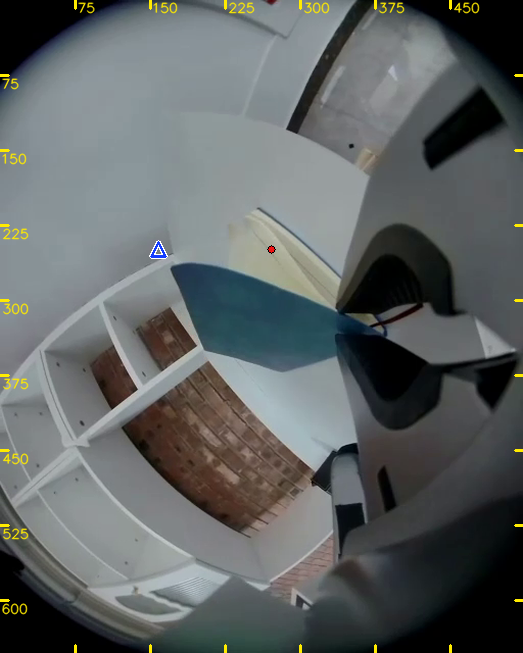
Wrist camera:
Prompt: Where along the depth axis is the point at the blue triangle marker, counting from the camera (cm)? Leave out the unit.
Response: 66.9

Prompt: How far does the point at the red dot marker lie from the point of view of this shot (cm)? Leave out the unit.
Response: 14.9

